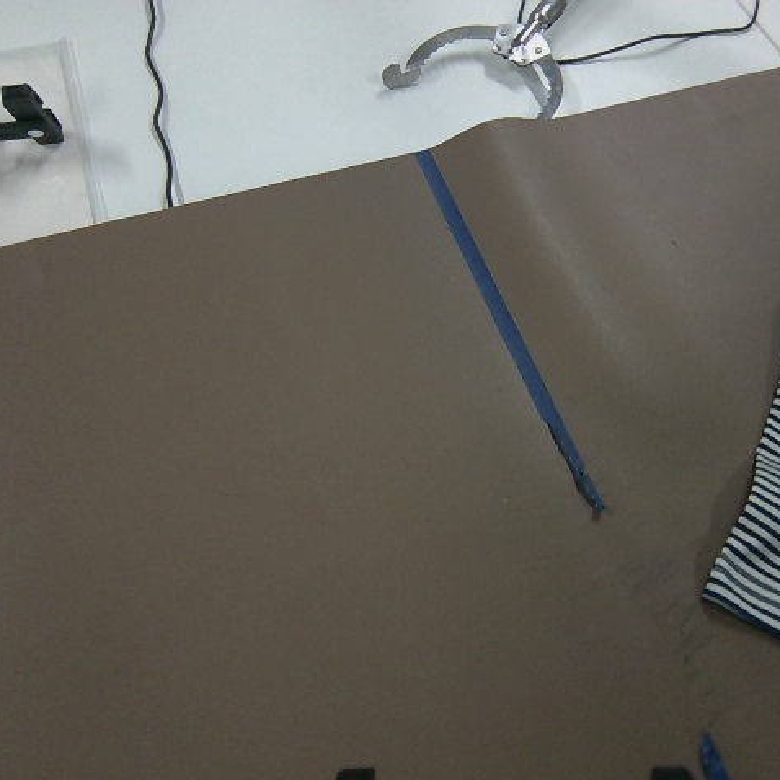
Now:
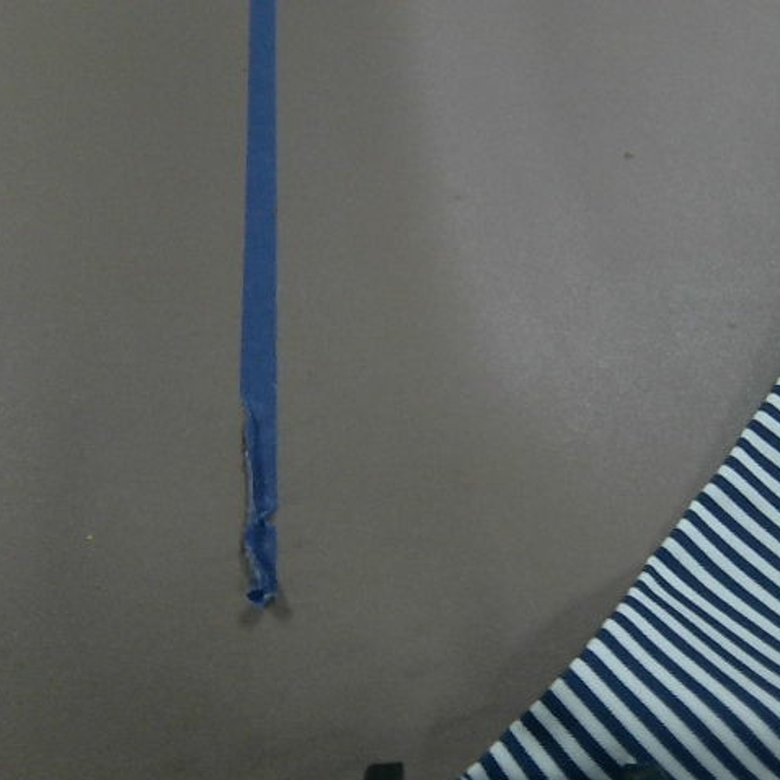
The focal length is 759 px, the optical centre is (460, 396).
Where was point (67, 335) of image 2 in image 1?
[276, 440]
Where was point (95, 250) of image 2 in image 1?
[279, 376]
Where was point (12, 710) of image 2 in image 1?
[308, 690]
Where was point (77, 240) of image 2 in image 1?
[264, 369]
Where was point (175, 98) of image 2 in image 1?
[305, 253]
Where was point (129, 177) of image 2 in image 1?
[288, 318]
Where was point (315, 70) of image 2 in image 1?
[402, 226]
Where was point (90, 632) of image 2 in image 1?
[345, 637]
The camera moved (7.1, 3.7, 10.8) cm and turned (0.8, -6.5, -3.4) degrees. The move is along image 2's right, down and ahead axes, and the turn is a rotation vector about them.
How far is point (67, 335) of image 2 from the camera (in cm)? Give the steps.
Match in image 1: (276, 440)
Lens distortion: small
Corrected for the turn = (276, 440) rotated by (-0.8, 6.5, 3.4) degrees = (362, 441)
Disparity in x = 362 - 67 = 295 px
Pixels from centre = 362 - 460 = -98 px
Depth = (focal length * move right - pixels from centre * move ahead) / disparity = (759 * 7.1 - (-98) * 10.8) / 295 = (5388.9 - (-1058.4)) / 295 = 6447.3 / 295 = 21.9 cm
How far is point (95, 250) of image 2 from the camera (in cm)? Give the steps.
Match in image 1: (279, 376)
Lens distortion: small
Corrected for the turn = (279, 376) rotated by (-0.8, 6.5, 3.4) degrees = (369, 379)
Disparity in x = 369 - 95 = 274 px
Pixels from centre = 369 - 460 = -91 px
Depth = (focal length * move right - pixels from centre * move ahead) / disparity = (759 * 7.1 - (-91) * 10.8) / 274 = (5388.9 - (-982.8)) / 274 = 6371.7 / 274 = 23.3 cm
